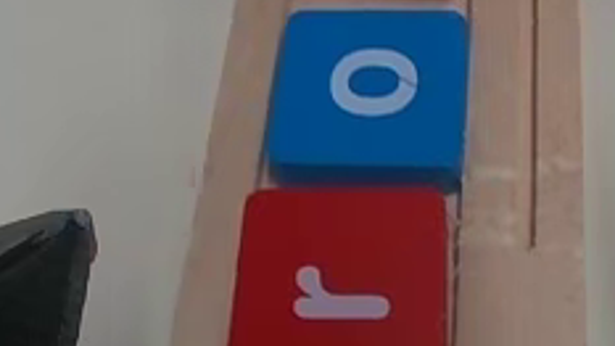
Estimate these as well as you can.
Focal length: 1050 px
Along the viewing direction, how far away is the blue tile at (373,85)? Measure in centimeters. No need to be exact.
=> 15 centimeters
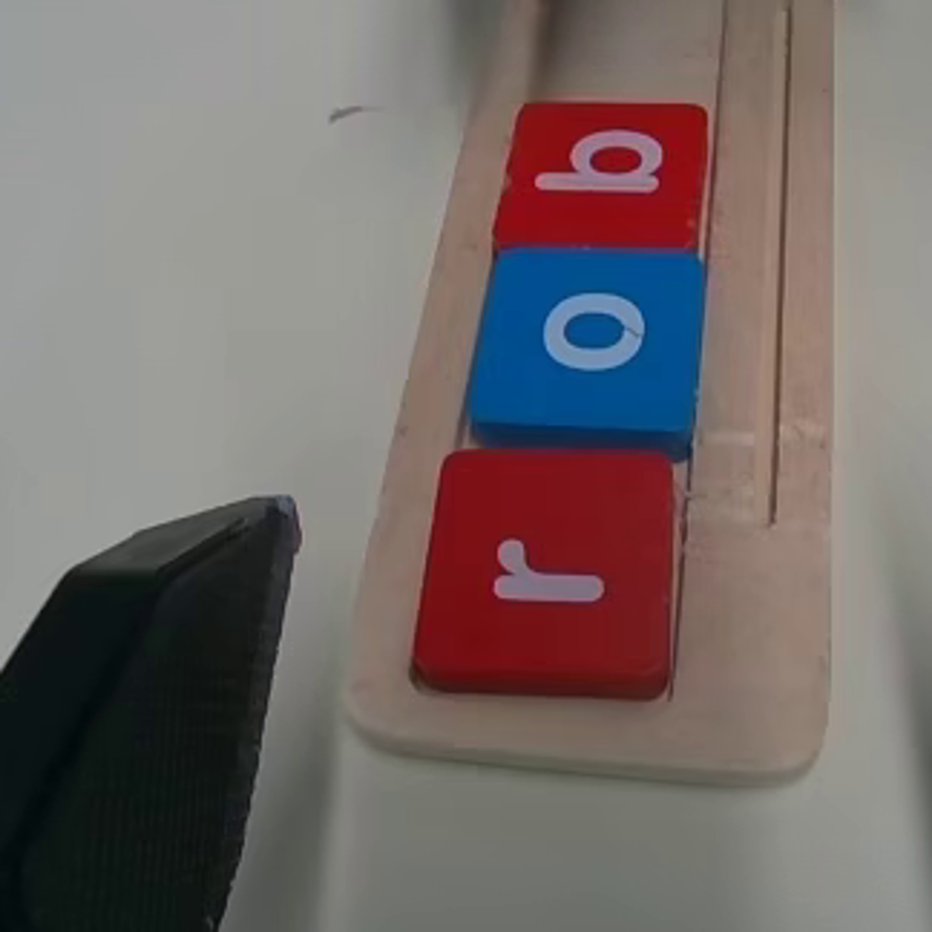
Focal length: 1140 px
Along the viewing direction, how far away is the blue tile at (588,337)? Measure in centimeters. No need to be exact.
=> 14 centimeters
